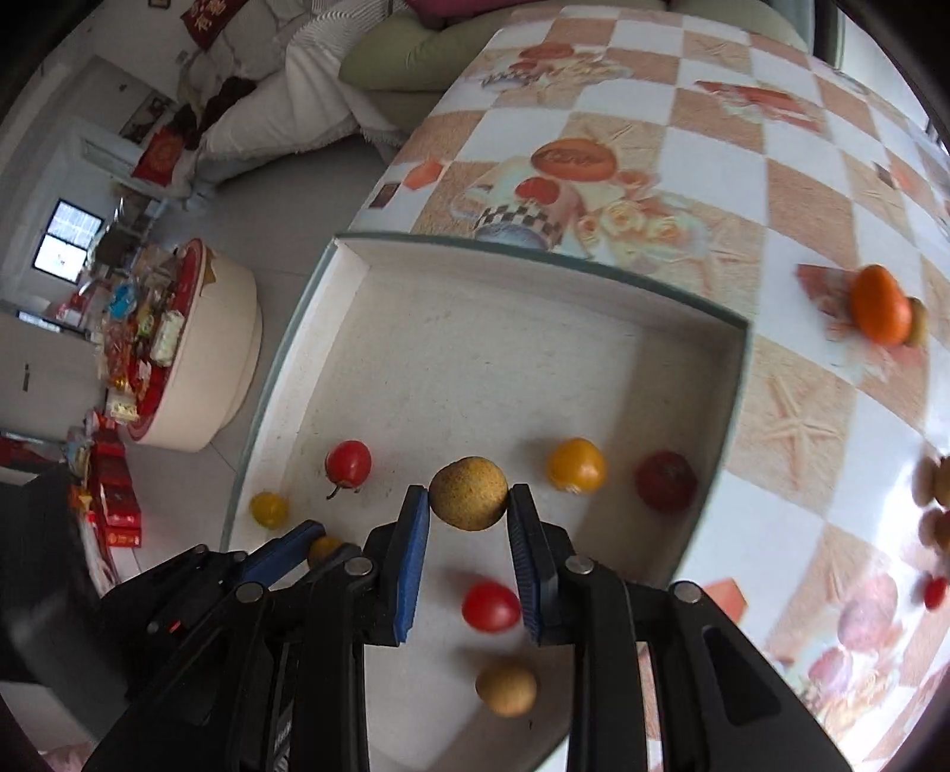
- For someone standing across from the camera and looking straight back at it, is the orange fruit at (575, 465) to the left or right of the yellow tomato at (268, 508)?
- Left
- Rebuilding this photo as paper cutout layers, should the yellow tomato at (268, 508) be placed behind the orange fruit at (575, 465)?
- Yes
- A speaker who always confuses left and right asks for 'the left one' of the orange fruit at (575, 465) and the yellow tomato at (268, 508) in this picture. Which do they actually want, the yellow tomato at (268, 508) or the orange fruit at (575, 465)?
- The orange fruit
